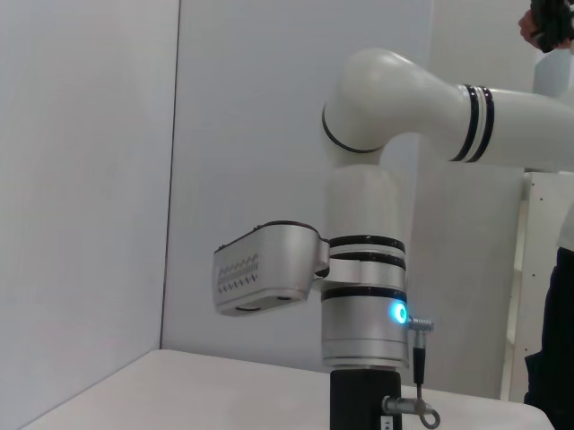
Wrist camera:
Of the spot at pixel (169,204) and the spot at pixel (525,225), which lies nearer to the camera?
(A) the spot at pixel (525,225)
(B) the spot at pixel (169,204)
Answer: (B) the spot at pixel (169,204)
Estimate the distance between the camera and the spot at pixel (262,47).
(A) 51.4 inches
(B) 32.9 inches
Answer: (B) 32.9 inches
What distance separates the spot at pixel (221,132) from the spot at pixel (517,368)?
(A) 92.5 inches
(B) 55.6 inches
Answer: (B) 55.6 inches
